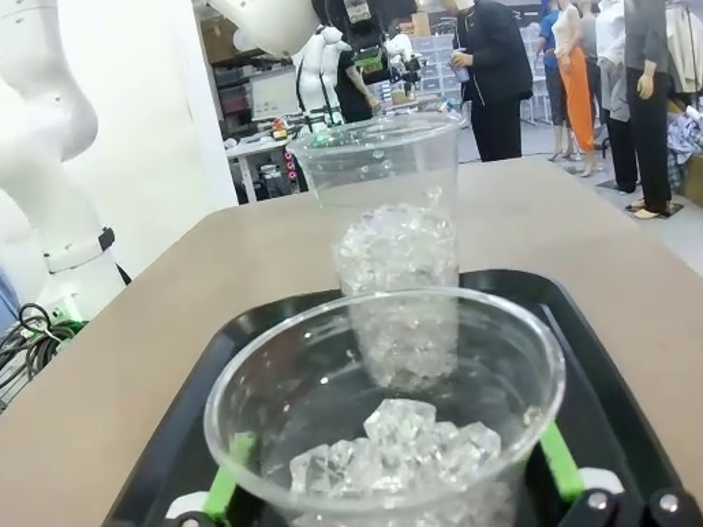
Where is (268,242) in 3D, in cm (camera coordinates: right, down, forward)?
(-10.4, -2.7, 61.9)

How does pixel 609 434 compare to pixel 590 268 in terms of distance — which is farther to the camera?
pixel 590 268

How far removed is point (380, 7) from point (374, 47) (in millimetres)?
56

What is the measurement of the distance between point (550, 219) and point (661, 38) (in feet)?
8.50

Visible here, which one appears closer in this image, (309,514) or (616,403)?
(309,514)

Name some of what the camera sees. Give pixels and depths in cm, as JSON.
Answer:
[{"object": "taller cup", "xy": [389, 228], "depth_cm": 23.9}]

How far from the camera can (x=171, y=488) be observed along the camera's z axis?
0.741ft

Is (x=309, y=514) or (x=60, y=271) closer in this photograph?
(x=309, y=514)

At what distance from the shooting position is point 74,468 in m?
0.25

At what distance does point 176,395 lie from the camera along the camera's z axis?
11.71 inches

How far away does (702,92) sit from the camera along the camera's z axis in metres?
3.19

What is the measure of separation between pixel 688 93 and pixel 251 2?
397.0 centimetres

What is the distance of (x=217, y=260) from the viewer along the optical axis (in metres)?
0.60

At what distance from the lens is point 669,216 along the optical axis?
2648 mm

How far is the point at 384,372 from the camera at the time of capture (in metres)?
0.16

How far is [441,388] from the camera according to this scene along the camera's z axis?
15.7 centimetres

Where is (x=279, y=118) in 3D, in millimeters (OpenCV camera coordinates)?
(-497, -1007, 3322)

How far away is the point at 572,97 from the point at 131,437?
4078 mm
